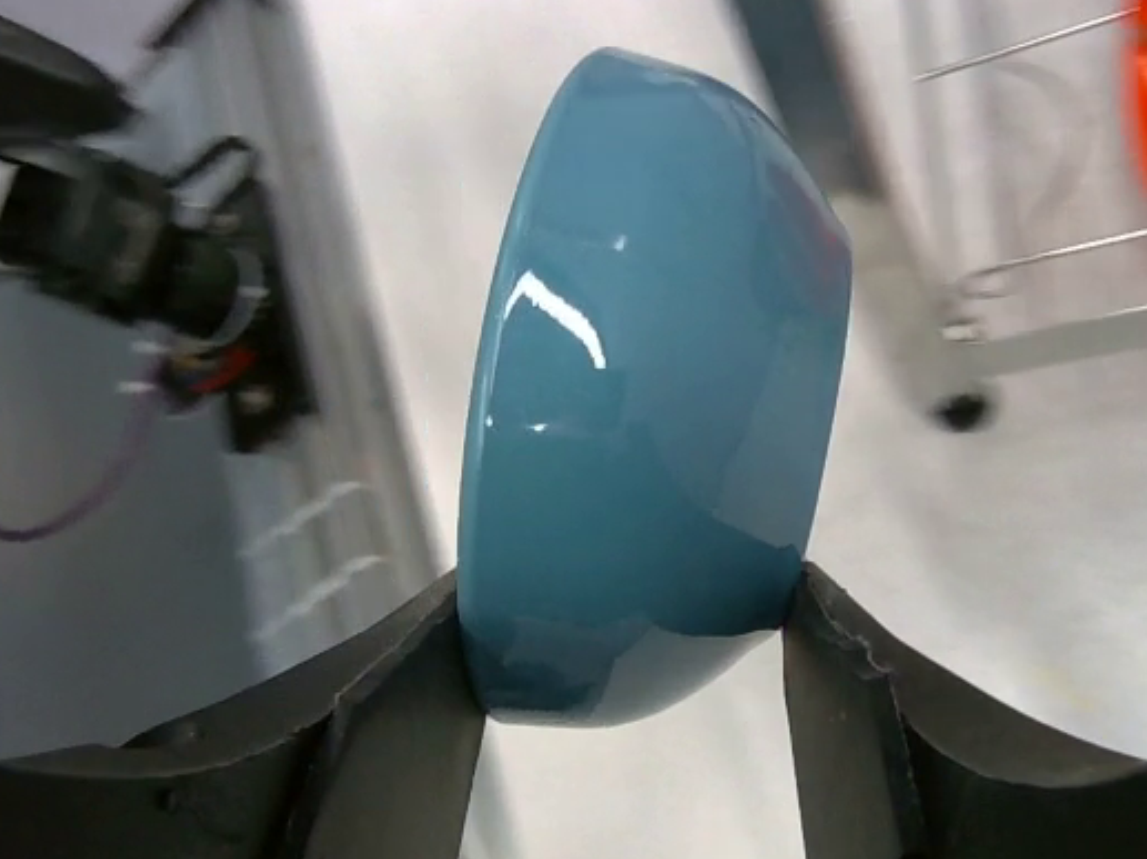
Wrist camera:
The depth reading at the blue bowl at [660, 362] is 0.104 metres.
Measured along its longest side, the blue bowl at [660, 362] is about 0.092 metres.
